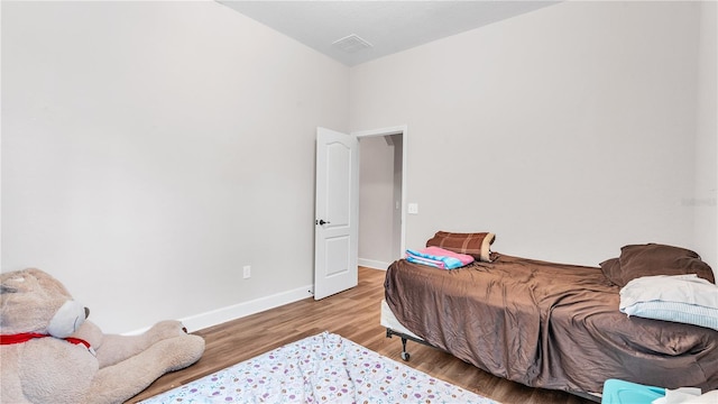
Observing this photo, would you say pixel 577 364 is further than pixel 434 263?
No

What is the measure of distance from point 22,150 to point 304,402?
2307 mm

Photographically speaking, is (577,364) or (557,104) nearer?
(577,364)

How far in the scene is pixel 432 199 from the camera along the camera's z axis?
3.66m

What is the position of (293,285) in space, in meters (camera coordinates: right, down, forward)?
(-0.76, 0.97, 3.72)

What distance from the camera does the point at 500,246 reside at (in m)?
3.20

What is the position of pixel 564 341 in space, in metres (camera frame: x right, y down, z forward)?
(1.09, 0.74, 1.70)

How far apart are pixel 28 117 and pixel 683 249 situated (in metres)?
4.34

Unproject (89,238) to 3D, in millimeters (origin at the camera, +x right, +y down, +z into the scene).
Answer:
(-1922, 260, 2281)

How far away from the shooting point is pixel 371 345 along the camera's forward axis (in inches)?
103

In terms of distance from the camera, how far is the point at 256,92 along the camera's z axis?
3312 millimetres

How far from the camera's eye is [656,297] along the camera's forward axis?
149cm

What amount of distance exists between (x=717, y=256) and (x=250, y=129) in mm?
3590

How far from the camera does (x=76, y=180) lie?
2.22 metres

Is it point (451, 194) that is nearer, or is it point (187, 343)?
point (187, 343)

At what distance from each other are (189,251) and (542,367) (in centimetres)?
277

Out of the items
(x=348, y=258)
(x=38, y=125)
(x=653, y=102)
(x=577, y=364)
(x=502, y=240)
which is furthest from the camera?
(x=348, y=258)

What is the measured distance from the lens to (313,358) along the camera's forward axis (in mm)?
1977

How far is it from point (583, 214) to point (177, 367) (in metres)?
3.38

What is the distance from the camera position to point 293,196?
3.71m

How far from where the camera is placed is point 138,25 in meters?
2.47

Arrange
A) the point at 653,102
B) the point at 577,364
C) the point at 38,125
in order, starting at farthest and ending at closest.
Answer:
the point at 653,102, the point at 38,125, the point at 577,364

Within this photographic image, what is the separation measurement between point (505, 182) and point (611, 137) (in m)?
0.90
